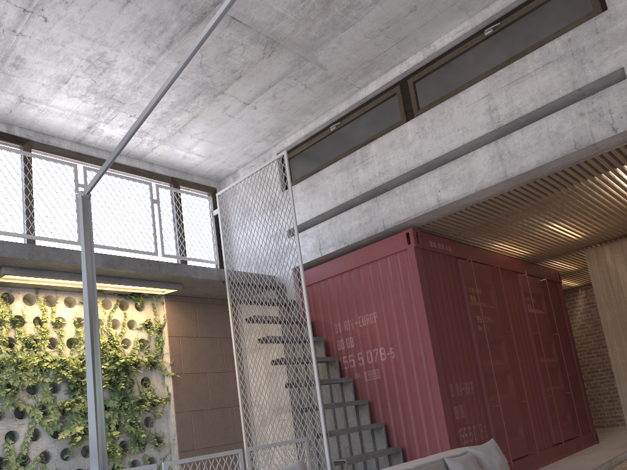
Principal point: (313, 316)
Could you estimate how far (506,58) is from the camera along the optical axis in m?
5.54

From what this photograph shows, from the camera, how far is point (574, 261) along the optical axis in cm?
951

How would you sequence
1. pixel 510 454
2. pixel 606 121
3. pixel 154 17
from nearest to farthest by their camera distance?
1. pixel 606 121
2. pixel 154 17
3. pixel 510 454

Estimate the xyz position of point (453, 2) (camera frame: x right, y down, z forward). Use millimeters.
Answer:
(1428, -3198, 5481)

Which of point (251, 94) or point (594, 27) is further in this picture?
point (251, 94)

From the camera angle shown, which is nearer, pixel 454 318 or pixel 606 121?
pixel 606 121

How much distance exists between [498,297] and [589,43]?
3.57 meters

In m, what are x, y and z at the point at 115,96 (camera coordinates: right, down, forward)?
(-2.29, -2.53, 6.21)

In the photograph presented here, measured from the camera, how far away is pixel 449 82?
5986 mm

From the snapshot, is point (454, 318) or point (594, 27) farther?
point (454, 318)

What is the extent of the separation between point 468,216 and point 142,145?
14.5 ft

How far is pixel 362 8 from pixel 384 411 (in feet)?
14.3

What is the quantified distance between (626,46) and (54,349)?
6593mm

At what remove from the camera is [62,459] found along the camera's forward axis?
6188 millimetres

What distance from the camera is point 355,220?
671 cm

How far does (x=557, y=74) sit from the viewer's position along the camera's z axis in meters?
5.08

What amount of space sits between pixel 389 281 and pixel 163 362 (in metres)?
3.13

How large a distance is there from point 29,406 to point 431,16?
6.00m

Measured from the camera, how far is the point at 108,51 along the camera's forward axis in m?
5.48

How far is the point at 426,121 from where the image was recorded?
605 cm

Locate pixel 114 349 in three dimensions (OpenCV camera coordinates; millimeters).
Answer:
(-2502, 418, 6741)

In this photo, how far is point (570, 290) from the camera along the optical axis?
12407mm

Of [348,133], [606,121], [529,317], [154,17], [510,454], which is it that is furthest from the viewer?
[529,317]
